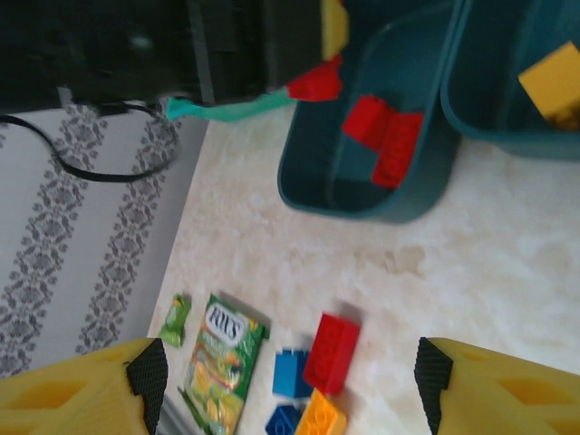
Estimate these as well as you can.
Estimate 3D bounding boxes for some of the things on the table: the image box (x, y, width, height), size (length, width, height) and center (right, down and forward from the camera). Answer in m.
1. blue toy block: [273, 349, 40, 50], [0.041, 0.032, 0.032], [0.008, 0.149, 0.342] m

